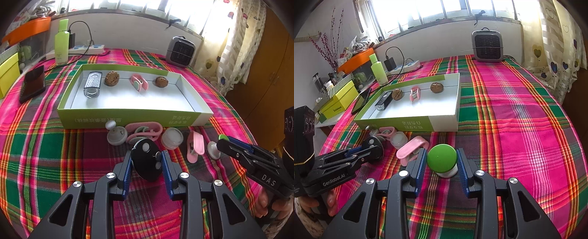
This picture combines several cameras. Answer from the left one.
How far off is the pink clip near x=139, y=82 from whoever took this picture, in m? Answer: About 0.21m.
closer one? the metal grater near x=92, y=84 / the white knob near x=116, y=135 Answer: I'd say the white knob.
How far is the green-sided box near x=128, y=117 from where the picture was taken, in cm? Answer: 14cm.
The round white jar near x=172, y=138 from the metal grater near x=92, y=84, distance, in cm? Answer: 15cm
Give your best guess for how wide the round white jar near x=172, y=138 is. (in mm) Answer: It measures about 31mm.
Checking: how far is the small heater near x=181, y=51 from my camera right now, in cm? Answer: About 38cm.
